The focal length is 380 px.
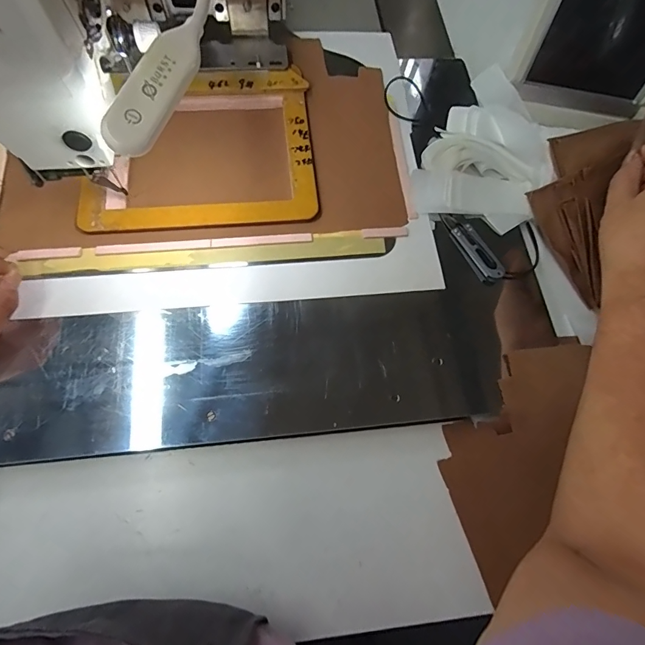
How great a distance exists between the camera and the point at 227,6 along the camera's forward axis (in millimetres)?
434

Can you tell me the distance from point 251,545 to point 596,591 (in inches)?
9.45

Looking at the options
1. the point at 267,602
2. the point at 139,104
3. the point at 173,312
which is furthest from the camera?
the point at 173,312

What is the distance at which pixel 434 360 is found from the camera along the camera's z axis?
35.7 cm

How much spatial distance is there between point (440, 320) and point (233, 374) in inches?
7.91

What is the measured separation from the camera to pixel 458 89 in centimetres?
50.1

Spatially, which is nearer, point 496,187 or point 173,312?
point 173,312

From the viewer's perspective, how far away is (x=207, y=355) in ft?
1.124

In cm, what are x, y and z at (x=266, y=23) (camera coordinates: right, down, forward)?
(-6.6, -35.7, 45.7)

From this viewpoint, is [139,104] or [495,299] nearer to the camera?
[139,104]

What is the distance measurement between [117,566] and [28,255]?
0.286 meters

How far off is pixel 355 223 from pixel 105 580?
0.379 m

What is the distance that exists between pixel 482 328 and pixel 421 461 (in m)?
0.139

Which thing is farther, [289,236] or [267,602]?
[289,236]

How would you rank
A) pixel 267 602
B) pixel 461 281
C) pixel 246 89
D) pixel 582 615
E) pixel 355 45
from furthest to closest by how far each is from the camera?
pixel 355 45, pixel 246 89, pixel 461 281, pixel 267 602, pixel 582 615

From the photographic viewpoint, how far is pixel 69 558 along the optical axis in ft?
0.981

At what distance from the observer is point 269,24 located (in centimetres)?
45.8

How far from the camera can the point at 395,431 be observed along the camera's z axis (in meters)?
0.351

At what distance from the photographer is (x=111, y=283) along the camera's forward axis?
363 millimetres

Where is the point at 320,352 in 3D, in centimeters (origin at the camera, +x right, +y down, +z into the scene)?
(-0.2, 2.7, 35.4)

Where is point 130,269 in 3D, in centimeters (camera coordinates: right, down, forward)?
(-18.5, -5.1, 36.8)

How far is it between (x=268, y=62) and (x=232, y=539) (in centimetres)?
50.2

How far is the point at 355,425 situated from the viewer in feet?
1.092
